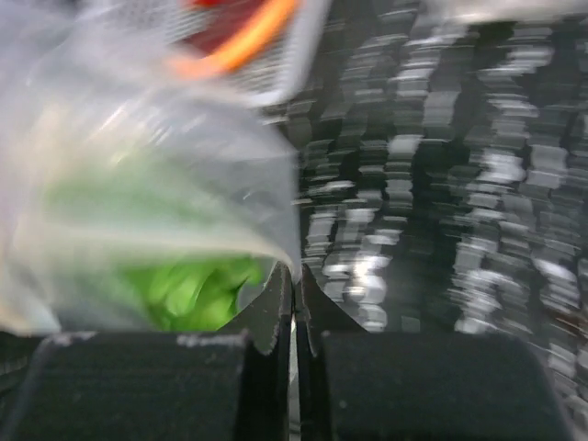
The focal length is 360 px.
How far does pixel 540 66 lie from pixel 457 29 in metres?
0.117

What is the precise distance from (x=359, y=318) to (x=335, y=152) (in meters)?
0.220

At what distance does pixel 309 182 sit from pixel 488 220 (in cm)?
23.5

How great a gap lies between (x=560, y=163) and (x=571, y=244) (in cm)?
10.4

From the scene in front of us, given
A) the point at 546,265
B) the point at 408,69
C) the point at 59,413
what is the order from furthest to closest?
the point at 408,69 > the point at 546,265 > the point at 59,413

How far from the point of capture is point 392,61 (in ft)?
1.590

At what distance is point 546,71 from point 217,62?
43.1 centimetres

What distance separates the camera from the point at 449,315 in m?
0.451

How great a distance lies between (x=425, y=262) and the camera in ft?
1.508

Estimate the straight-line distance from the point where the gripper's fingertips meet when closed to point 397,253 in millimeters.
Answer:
342

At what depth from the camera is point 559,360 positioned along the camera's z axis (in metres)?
0.433

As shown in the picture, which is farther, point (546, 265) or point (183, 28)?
point (183, 28)

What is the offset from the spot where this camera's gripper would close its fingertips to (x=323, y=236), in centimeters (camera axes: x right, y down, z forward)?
(3.6, -0.3, 32.8)

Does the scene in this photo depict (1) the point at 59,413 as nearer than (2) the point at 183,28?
Yes

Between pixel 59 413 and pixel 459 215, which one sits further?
pixel 459 215

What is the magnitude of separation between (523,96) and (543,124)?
4.4cm

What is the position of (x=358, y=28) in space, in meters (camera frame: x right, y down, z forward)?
(0.084, -0.270, 0.493)

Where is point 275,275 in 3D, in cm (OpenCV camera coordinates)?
(-0.8, 1.8, 12.6)

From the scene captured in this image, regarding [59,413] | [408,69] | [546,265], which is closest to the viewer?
[59,413]

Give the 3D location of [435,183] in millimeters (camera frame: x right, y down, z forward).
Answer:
(178, -53, 466)

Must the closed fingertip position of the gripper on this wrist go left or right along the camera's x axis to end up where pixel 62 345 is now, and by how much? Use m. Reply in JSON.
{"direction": "left", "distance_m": 0.021}

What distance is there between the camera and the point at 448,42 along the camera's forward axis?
478 mm

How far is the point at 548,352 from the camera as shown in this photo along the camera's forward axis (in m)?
0.435

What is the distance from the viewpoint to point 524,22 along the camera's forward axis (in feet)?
1.533

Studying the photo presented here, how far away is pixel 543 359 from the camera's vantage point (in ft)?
1.427

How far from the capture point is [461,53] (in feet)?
1.558

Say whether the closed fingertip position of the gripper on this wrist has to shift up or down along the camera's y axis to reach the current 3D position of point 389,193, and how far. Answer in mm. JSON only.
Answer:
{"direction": "up", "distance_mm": 60}
